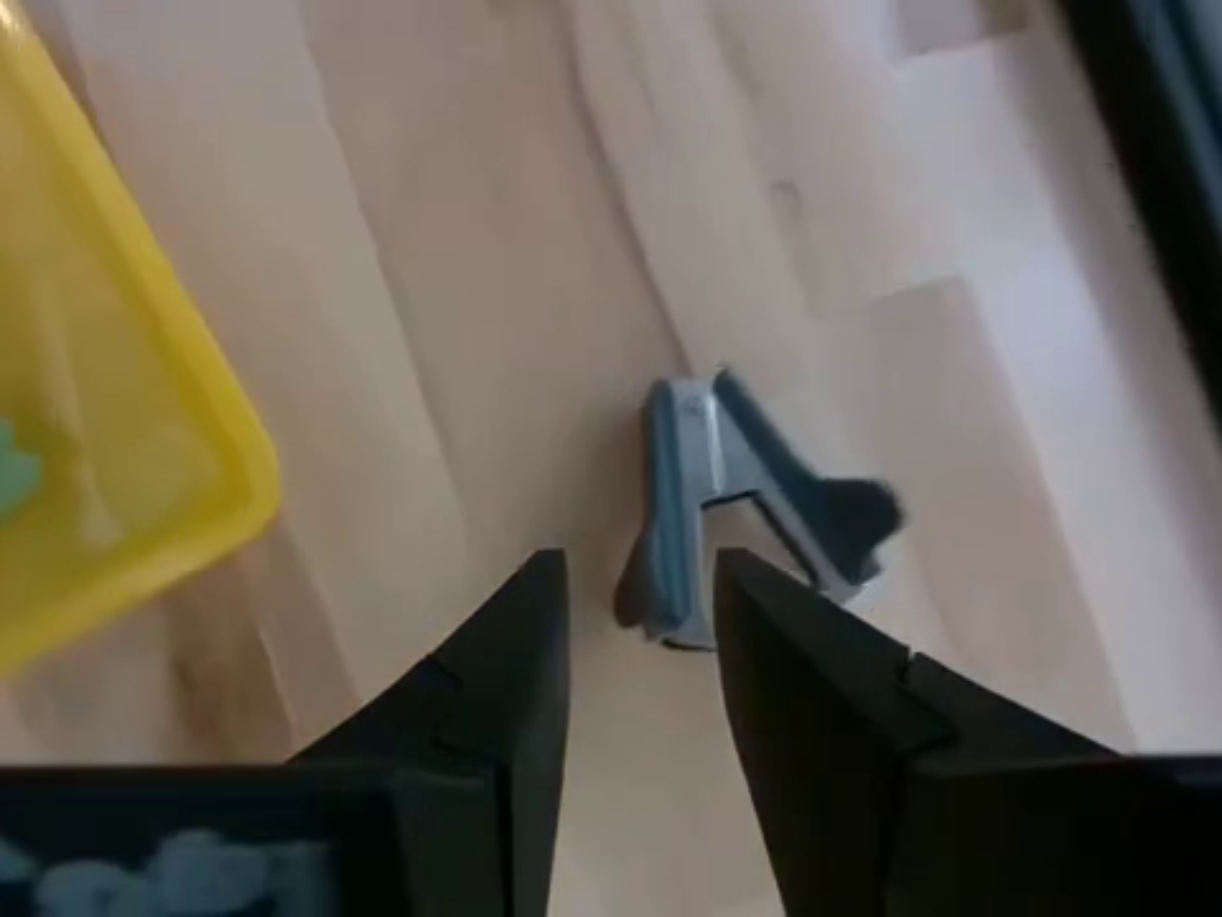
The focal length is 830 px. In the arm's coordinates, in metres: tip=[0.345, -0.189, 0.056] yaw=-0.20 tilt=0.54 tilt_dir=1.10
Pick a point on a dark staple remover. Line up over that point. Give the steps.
Dark staple remover: pixel (681, 485)
Going straight down, the gripper lands at: (580, 591)
Offset right in the picture: about 0.017 m
Offset up in the picture: about 0.021 m
Picture right, in the arm's axes = (cos(yaw), sin(yaw)) = (cos(-0.20), sin(-0.20)) = (0.980, -0.199)
Picture up, in the arm's axes = (-sin(yaw), cos(yaw)) = (0.199, 0.980)
Move = offset right * picture right + offset up * picture up = 0.017 * (0.980, -0.199) + 0.021 * (0.199, 0.980) = (0.021, 0.017) m
Goal = tip + move = (0.345, -0.189) + (0.021, 0.017) = (0.366, -0.172) m
Distance to move = sqrt(0.021^2 + 0.017^2) = 0.027 m
Lined up to begin with (within 0.02 m)? 0.027 >= 0.02, so no
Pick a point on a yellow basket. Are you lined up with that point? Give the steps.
Yellow basket: pixel (1, 406)
Going straight down, the gripper lands at: (580, 591)
Offset right in the picture: about -0.108 m
Offset up in the picture: about 0.032 m
Picture right, in the arm's axes = (cos(yaw), sin(yaw)) = (cos(-0.20), sin(-0.20)) = (0.980, -0.199)
Picture up, in the arm's axes = (-sin(yaw), cos(yaw)) = (0.199, 0.980)
Move = offset right * picture right + offset up * picture up = -0.108 * (0.980, -0.199) + 0.032 * (0.199, 0.980) = (-0.099, 0.053) m
Goal = tip + move = (0.345, -0.189) + (-0.099, 0.053) = (0.246, -0.136) m
Distance to move = sqrt((-0.099)^2 + 0.053^2) = 0.112 m
Lined up (within 0.02 m)? 0.112 >= 0.02, so no
